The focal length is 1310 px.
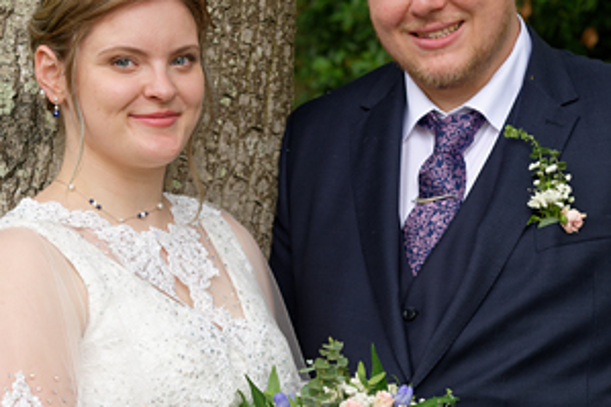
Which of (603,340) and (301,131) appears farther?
(301,131)

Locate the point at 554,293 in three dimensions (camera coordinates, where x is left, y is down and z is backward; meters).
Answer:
(-0.51, 0.18, -2.66)

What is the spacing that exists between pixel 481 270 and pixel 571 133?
14.7 inches

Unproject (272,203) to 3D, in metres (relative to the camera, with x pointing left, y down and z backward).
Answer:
(0.08, 0.00, -3.27)

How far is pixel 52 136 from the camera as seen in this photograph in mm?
2956

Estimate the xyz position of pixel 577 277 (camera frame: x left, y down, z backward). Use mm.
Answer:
(-552, 150, -2669)

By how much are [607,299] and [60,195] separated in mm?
1136

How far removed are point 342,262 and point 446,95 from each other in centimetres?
45

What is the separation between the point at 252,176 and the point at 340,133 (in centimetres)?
27

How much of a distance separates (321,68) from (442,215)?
5798 millimetres

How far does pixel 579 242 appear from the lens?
269 centimetres

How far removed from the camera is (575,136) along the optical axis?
2802 mm

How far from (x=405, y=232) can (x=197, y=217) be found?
456 millimetres

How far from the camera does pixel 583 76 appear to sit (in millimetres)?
2910

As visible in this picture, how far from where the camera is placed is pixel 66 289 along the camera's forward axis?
2390 mm

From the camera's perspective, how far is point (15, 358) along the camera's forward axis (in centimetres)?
226

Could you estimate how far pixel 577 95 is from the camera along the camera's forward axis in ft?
9.38

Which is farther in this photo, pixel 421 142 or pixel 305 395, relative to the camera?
pixel 421 142

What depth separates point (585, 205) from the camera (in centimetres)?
272

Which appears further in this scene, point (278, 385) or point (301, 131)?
point (301, 131)

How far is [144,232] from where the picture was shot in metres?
2.67
